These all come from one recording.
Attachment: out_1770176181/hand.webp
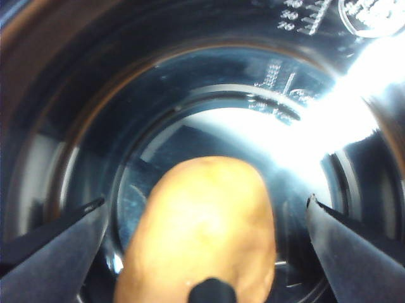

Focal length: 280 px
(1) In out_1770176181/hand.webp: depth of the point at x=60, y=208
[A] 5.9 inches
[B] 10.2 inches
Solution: A
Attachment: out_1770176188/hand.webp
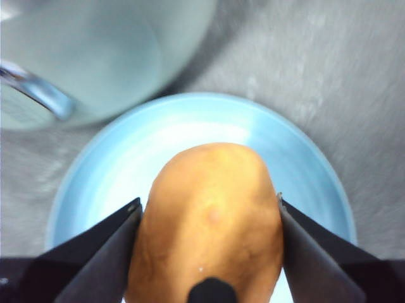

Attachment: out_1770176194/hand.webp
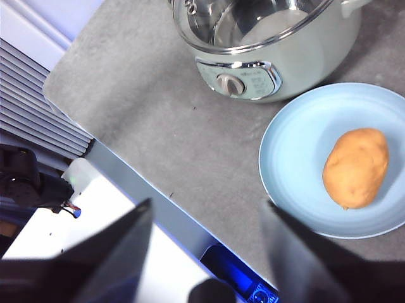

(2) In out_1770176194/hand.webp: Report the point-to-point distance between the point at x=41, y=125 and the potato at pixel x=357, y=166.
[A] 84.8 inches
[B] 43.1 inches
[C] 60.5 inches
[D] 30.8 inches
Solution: C
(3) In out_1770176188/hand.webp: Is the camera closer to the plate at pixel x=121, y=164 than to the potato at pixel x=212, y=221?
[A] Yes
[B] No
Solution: B
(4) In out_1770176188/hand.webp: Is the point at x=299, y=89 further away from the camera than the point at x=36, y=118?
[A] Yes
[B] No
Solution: A
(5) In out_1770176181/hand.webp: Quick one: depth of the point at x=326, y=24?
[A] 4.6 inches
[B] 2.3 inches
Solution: A
